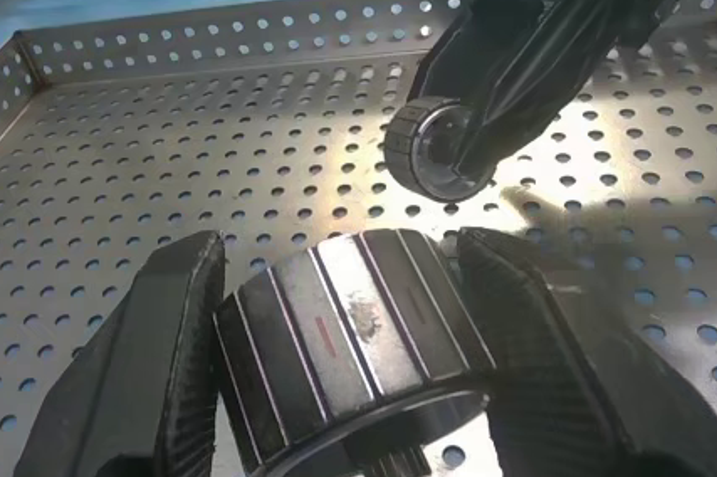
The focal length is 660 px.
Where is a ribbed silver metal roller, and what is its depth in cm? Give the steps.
Position in the image: (356, 358)
Edges: (232, 425), (469, 318)
Size in the image = sqrt((469 - 232)**2 + (425 - 318)**2) = 260 px
Physical size ~ 3.4 cm
Depth = focal length * physical size / size in the image = 660 * 3.4 / 260 = 8.6 cm
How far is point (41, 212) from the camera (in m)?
0.32
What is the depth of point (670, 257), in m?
0.22
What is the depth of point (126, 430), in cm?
6.4
